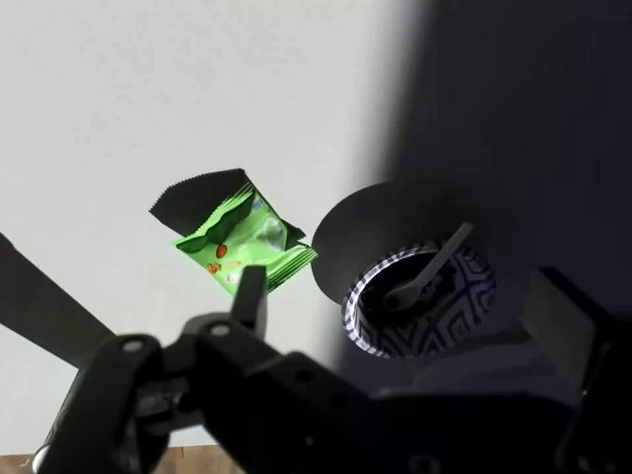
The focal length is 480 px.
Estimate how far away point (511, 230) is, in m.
0.47
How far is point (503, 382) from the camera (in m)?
0.61
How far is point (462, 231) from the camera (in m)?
0.41
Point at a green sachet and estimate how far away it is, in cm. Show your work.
Location: (237, 239)
Edge pixels: (215, 278), (279, 218)
Apparent size = √((279 − 215)² + (278 − 218)²) = 88 px
Actual size ≈ 7.8 cm
Depth = focal length × actual size / apparent size = 480 × 7.8 / 88 = 42.5 cm
